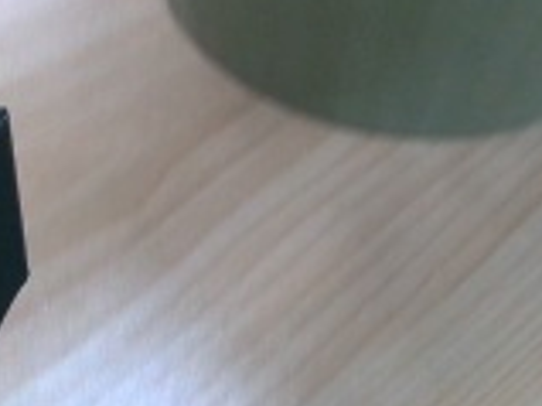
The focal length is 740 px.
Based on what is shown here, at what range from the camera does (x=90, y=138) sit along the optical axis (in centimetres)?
20.7

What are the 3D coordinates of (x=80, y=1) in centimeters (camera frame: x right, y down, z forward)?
(-6.1, -6.5, 23.5)

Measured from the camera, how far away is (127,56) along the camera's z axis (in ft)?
0.733

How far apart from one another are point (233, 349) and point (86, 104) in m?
0.086

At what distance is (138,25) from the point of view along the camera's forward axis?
0.230m

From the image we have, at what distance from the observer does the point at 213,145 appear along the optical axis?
0.679 ft

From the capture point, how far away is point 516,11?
0.547ft

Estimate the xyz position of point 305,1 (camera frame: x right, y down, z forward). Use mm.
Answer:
(8, -48, 175)

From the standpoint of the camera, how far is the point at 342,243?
0.630ft

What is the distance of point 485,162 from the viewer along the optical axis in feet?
0.678

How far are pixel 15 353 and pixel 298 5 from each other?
4.18 inches

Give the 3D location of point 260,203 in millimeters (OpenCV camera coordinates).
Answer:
(-3, 0, 197)

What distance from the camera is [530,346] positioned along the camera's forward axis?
0.588 ft

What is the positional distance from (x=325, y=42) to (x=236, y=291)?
6.6cm

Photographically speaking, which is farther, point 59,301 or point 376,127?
point 376,127

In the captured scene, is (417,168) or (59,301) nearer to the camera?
(59,301)

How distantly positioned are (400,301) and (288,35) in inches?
2.86

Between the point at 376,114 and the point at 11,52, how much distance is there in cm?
11.2

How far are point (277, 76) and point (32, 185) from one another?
0.073 metres

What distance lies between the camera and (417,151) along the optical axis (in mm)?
208
